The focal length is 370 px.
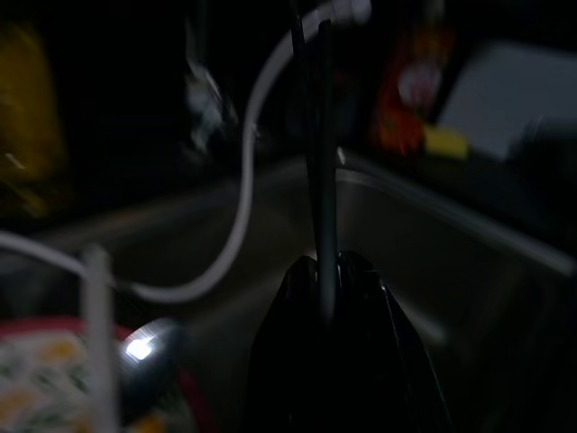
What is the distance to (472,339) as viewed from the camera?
21.25 inches

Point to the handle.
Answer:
(319, 181)

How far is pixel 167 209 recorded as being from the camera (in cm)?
43.0

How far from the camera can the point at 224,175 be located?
0.495 meters

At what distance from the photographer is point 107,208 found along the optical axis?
393mm

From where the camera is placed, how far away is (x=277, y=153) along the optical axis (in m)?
0.571

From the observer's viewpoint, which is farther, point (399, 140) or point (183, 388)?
point (399, 140)

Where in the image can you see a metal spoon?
(144, 347)

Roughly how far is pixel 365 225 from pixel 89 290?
1.491ft

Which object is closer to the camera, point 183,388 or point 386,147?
point 183,388

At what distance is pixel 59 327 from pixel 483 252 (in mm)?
508

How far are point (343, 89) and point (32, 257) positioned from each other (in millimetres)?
488

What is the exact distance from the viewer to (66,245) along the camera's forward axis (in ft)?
1.163

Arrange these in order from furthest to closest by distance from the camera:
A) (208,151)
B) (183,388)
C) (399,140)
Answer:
(399,140)
(208,151)
(183,388)

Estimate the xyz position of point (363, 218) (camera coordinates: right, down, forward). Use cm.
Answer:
(12.0, 0.8, 62.5)

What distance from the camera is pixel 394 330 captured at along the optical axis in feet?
0.235

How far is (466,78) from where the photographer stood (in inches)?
28.36

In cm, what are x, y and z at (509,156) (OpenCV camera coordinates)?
(41.0, -10.8, 69.7)

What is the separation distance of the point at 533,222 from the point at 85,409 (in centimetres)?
55.1
